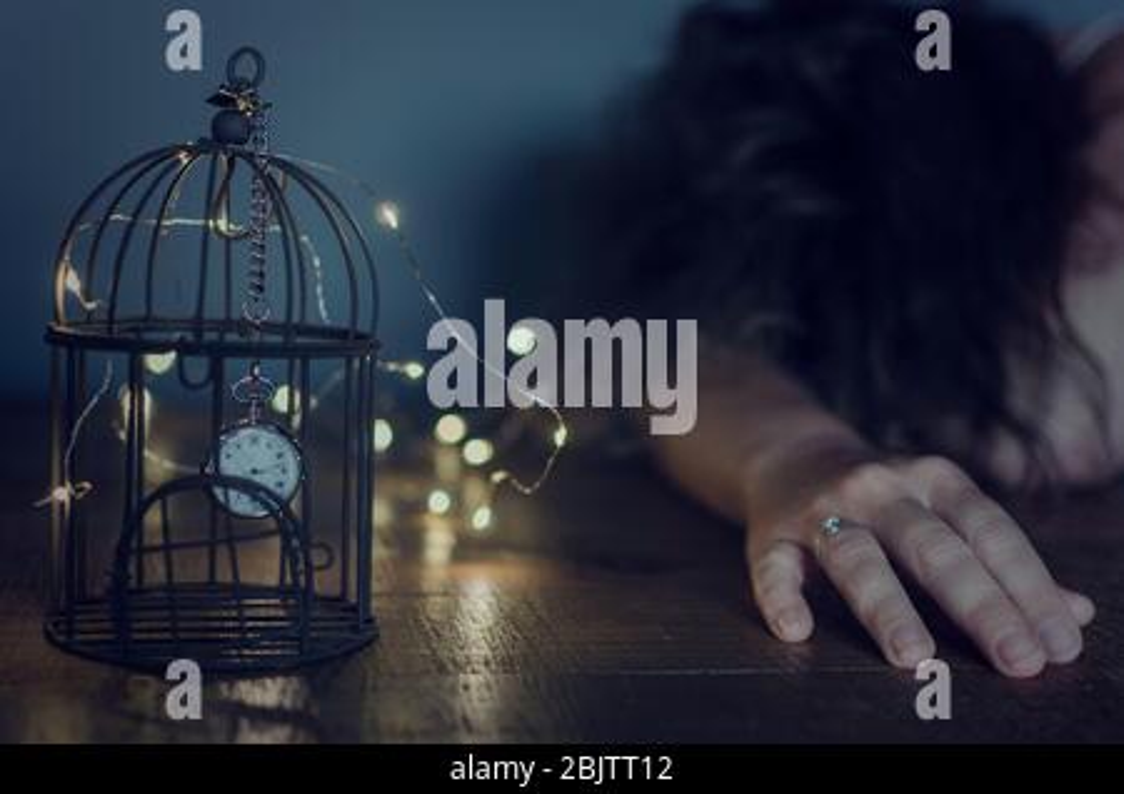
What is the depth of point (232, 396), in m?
0.844
